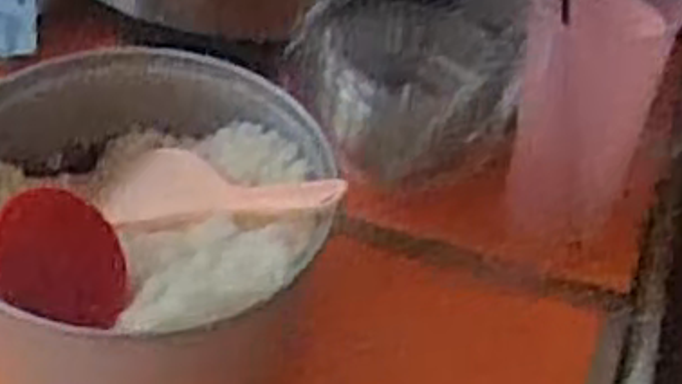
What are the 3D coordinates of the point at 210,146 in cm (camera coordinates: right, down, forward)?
(-8.6, -3.0, 82.4)

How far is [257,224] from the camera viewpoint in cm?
78.0

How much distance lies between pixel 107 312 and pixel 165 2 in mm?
332

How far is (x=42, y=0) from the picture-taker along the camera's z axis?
1045mm

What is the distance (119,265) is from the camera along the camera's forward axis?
75.6 centimetres

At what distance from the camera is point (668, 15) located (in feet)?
2.687

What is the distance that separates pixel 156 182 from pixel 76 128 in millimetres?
61

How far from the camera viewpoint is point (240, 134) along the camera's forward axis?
0.821m

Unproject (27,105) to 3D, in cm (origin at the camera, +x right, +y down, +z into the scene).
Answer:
(-19.4, -5.4, 77.7)

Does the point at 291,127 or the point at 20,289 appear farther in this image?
the point at 291,127

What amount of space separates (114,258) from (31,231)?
0.057 metres

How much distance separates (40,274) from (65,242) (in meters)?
0.025

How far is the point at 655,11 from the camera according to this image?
815 mm

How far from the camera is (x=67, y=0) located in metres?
1.045

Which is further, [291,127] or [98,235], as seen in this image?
[291,127]

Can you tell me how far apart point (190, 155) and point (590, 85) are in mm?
261

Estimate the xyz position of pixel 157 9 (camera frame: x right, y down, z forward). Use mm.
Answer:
(-147, -146, 1011)

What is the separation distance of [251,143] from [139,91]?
8.0 cm

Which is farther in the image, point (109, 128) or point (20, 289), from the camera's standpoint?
point (109, 128)

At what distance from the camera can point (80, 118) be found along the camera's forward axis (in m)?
0.798

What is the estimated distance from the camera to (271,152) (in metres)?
0.818
